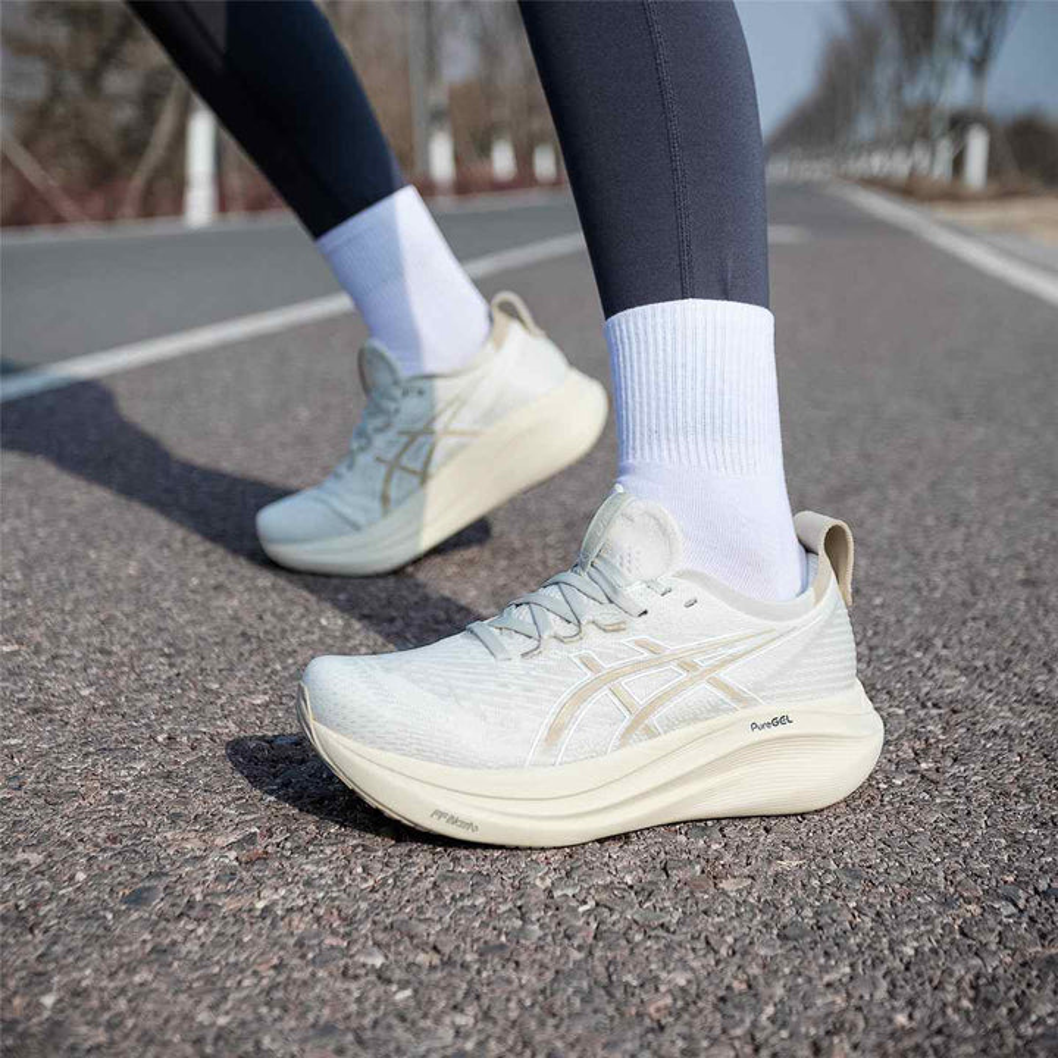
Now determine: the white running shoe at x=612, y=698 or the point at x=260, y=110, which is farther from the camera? the point at x=260, y=110
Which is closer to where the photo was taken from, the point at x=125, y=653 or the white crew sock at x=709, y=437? the white crew sock at x=709, y=437
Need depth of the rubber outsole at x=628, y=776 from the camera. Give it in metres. 0.972 m
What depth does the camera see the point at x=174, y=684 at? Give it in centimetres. 114.6 cm
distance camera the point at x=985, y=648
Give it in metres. 1.243 m
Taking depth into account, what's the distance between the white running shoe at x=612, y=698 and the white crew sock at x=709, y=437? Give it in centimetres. 14.0 cm
